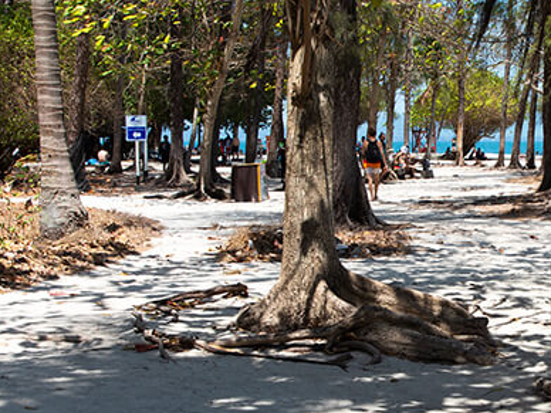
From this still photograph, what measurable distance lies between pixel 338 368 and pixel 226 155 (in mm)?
47372

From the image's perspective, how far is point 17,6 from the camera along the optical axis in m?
25.1

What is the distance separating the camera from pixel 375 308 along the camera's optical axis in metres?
7.96

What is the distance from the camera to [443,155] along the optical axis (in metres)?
77.7

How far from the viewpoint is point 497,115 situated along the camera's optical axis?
7527 centimetres

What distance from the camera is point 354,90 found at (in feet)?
51.7

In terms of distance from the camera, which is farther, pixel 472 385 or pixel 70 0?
pixel 70 0

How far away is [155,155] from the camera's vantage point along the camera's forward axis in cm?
5808

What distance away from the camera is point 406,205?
23681 millimetres

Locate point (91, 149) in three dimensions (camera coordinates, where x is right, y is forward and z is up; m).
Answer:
(-8.01, 45.79, 2.45)

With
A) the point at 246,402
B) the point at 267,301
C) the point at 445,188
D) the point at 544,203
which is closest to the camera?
the point at 246,402

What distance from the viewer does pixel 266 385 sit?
22.2 feet

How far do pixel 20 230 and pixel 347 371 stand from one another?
779 centimetres

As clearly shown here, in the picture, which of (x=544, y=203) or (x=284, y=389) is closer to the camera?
(x=284, y=389)

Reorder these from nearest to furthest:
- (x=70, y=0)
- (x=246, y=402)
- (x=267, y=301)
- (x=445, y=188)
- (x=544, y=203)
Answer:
(x=246, y=402) → (x=267, y=301) → (x=70, y=0) → (x=544, y=203) → (x=445, y=188)

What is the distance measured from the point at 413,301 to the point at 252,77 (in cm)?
1129

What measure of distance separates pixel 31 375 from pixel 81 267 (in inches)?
217

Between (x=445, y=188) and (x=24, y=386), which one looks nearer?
(x=24, y=386)

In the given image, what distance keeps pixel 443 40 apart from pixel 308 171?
1513 centimetres

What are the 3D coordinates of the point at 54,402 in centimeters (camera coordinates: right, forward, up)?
(-135, 628, -122)

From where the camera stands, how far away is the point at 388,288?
28.3 ft

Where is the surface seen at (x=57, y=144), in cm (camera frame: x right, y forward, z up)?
(-290, 1406, 82)

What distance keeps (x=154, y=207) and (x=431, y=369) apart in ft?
50.6
